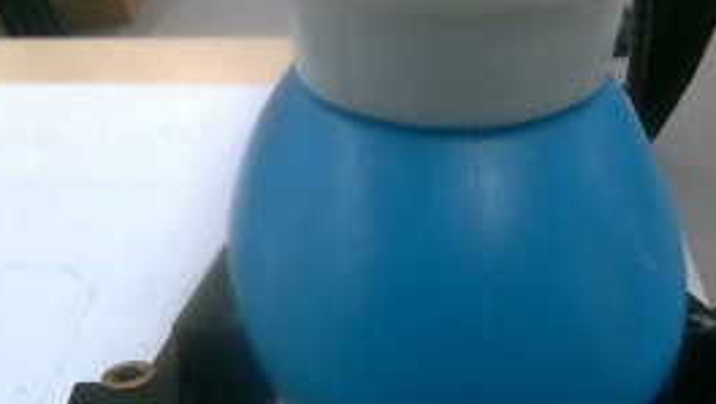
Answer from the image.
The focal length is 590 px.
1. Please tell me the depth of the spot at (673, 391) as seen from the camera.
approximately 7.5 centimeters
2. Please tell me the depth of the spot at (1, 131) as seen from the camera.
approximately 42.9 centimeters
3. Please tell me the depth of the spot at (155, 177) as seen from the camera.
approximately 37.4 centimeters
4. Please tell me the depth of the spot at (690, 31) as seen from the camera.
approximately 118.8 centimeters
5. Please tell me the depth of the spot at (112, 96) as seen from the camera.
approximately 46.0 centimeters
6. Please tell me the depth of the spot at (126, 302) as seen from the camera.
approximately 29.4 centimeters
